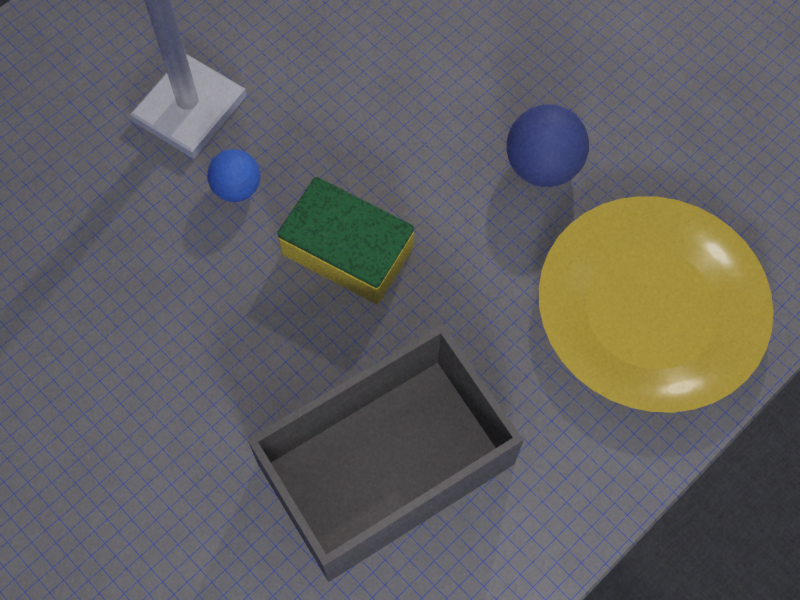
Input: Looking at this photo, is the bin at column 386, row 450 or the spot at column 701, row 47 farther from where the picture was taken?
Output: the spot at column 701, row 47
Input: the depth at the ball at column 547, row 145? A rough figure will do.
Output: around 91cm
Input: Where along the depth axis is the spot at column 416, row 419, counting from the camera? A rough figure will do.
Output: around 89cm
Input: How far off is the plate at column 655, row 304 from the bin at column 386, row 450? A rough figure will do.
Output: around 24cm
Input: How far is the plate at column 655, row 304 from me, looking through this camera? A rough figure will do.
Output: around 92cm
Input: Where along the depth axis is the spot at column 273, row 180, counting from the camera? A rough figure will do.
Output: around 97cm
